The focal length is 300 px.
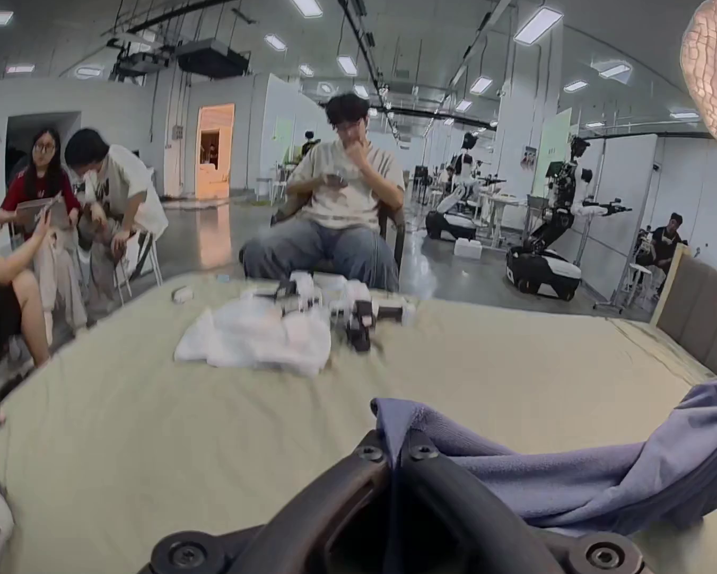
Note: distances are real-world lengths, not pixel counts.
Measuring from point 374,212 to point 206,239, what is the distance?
110.35 inches

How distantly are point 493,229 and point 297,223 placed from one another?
11.951 feet

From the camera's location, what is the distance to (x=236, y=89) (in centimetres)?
570.2

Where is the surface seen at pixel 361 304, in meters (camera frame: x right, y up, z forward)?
(0.008, -0.041, 0.695)

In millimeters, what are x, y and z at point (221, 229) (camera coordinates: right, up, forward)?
(-1909, 793, 3888)

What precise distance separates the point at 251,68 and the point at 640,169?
7745mm

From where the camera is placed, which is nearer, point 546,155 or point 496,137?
point 546,155

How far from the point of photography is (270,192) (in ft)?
19.85

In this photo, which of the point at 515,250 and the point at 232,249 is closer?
the point at 515,250

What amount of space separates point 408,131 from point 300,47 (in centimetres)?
338.1

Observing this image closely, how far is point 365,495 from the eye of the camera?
71 millimetres

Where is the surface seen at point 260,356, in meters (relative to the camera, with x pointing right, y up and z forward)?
(-0.197, -0.135, 0.569)

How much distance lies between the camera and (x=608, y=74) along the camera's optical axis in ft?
12.95

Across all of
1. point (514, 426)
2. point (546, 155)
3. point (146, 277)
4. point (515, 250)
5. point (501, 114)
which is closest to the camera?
point (514, 426)

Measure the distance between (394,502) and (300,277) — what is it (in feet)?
2.49

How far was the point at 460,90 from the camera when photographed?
6.01 meters

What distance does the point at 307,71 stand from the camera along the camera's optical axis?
6352 millimetres

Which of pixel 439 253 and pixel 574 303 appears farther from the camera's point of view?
pixel 439 253

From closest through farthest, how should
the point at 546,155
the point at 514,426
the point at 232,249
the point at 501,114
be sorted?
1. the point at 514,426
2. the point at 232,249
3. the point at 546,155
4. the point at 501,114

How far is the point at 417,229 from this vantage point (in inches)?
173.34

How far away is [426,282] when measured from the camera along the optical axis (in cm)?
250.9

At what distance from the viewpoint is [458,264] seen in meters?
3.06

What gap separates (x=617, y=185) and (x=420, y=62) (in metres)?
5.92
